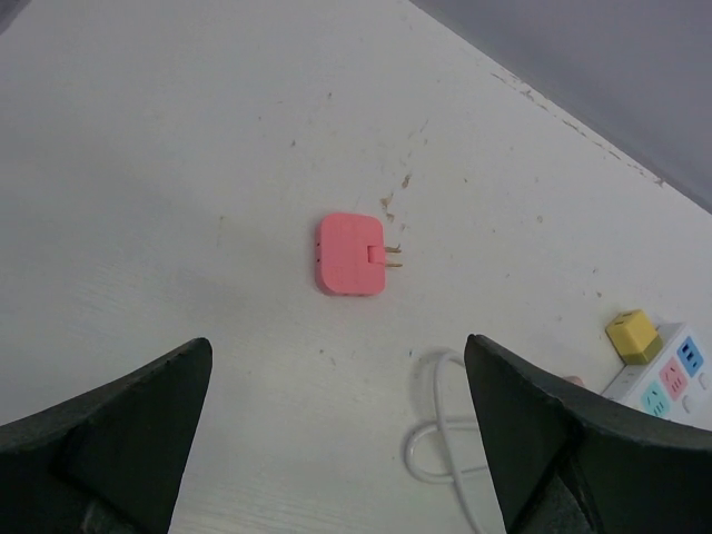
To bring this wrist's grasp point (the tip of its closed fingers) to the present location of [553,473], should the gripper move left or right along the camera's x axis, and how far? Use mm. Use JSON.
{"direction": "right", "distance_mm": 45}

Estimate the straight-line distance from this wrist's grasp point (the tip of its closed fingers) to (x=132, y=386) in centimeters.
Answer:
6.7

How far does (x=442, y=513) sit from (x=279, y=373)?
0.564ft

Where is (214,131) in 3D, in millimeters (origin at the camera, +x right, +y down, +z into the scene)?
(-115, -107, 333)

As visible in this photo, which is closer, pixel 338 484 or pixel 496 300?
pixel 338 484

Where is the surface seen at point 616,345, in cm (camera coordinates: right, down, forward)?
(26.9, 7.9, 45.6)

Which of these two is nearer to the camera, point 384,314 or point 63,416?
point 63,416

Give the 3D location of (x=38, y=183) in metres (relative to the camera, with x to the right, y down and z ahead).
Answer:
(-0.210, -0.057, 0.277)

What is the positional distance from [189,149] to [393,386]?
240 mm

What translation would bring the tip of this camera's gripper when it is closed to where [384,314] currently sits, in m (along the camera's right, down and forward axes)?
(0.026, 0.011, 0.209)

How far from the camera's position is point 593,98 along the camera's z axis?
53.4 cm

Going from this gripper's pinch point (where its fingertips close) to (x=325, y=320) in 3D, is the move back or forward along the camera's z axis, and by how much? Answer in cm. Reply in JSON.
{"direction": "forward", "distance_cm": 18.7}

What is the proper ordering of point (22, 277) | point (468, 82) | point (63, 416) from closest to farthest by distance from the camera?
point (63, 416) < point (22, 277) < point (468, 82)

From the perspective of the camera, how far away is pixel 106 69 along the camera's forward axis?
0.311m

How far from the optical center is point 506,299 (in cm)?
41.5

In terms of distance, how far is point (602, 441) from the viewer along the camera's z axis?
6.7cm

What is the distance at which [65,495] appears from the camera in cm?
7.3

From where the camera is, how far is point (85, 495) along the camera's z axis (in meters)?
0.079

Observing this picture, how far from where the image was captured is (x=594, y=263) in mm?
478

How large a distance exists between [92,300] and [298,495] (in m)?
0.189

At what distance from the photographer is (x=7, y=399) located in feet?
0.810

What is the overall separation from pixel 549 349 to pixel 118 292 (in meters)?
0.376

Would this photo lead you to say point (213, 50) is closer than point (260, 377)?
No

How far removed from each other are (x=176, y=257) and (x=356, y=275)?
13.1 centimetres

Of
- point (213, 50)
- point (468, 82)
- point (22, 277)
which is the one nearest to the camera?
point (22, 277)

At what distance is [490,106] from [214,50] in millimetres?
283

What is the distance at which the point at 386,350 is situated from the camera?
1.151 feet
